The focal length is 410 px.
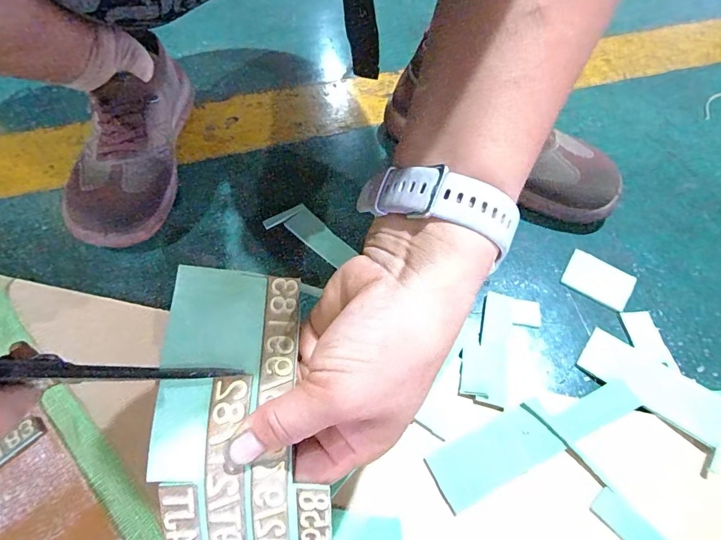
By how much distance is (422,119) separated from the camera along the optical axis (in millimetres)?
185

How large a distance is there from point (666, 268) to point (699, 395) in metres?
0.12

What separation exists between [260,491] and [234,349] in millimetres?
61

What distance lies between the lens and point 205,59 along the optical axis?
57.0 cm

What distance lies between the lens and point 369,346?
14.9 cm

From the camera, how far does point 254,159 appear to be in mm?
457

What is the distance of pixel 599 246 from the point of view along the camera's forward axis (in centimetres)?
38.0

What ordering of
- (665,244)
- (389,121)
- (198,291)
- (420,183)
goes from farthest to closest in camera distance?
(389,121) > (665,244) > (198,291) > (420,183)

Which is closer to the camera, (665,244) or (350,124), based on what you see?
(665,244)

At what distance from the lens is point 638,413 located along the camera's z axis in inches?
11.38

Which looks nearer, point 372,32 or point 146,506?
point 146,506

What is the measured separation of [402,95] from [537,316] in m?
0.27

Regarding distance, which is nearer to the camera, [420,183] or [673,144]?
[420,183]

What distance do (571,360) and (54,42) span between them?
46.1cm

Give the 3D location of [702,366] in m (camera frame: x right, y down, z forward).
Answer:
(0.265, 0.074, 0.314)

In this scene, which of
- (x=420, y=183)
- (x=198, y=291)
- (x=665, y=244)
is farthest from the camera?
(x=665, y=244)

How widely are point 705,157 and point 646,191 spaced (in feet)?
0.33

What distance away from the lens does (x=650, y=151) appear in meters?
0.47

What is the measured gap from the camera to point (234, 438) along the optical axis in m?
0.17

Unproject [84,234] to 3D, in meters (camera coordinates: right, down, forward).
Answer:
(-0.245, -0.031, 0.360)

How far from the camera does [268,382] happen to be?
0.18 metres

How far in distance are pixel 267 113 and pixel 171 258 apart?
0.23 metres

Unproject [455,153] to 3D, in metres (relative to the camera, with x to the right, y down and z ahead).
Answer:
(0.040, -0.049, 0.171)
